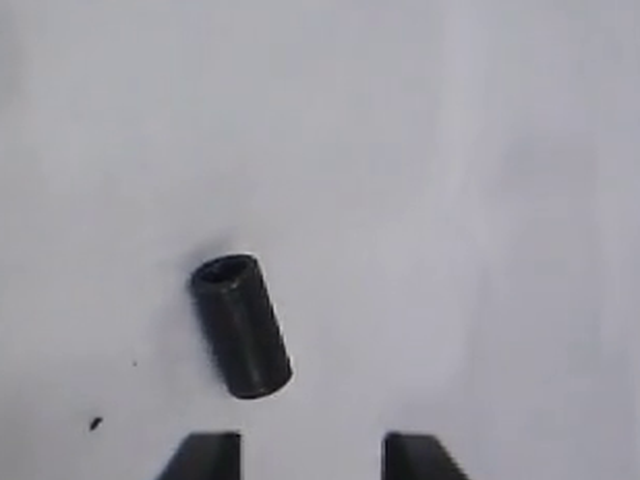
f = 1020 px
From the image, the width of the sleeve at (243, 325) is estimated at 0.018 m.
The length of the sleeve at (243, 325) is about 0.036 m.
The camera sees the sleeve at (243, 325) at a depth of 0.245 m.
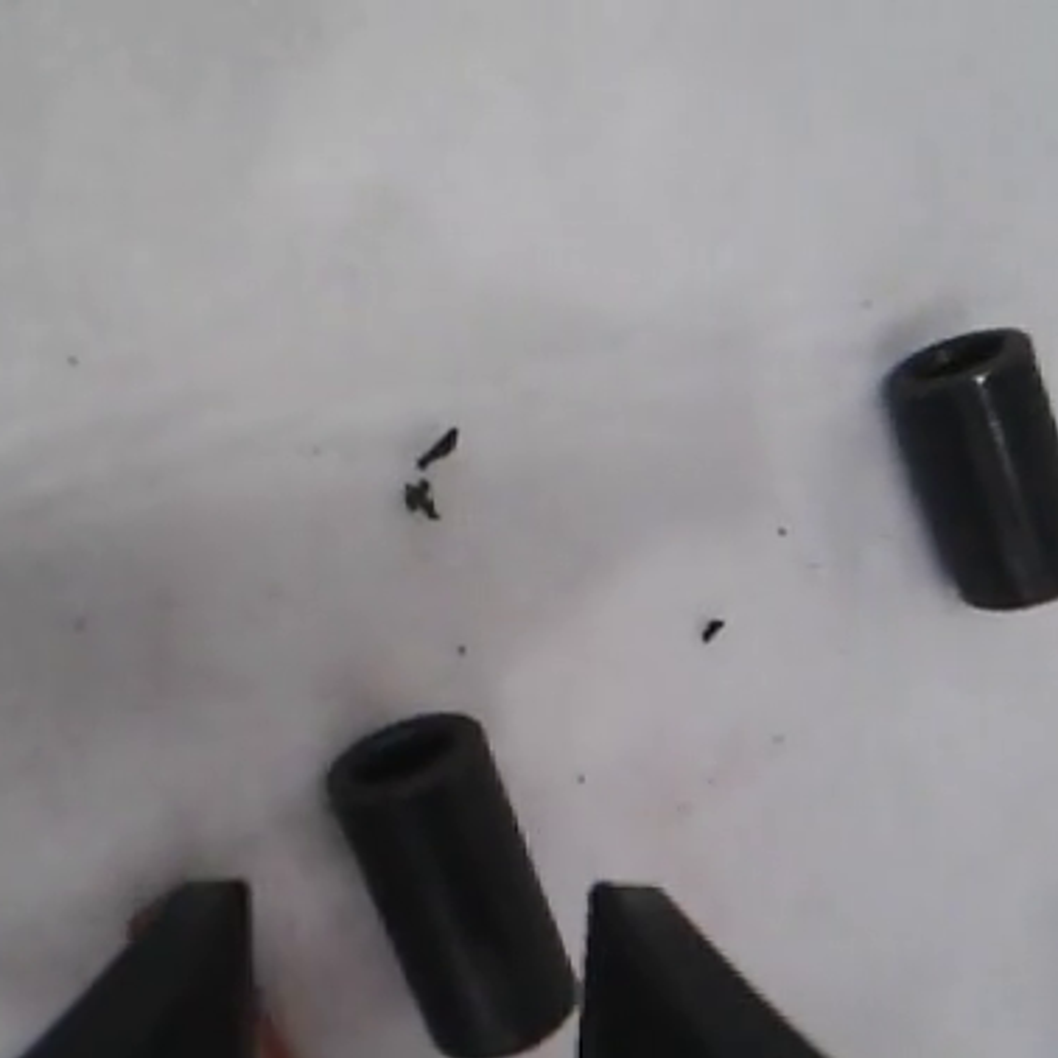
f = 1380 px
From the image, the width of the black sleeve at (454, 883) is estimated at 0.017 m.
The length of the black sleeve at (454, 883) is about 0.037 m.
The camera sees the black sleeve at (454, 883) at a depth of 0.139 m.
